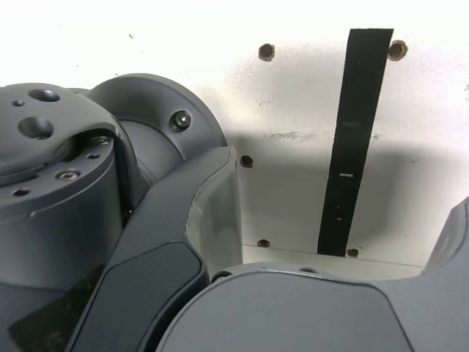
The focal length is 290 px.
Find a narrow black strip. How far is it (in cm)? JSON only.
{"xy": [368, 44], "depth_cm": 14.1}
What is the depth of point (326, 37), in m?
0.143
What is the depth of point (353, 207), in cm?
18.8
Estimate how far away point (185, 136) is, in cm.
16.7
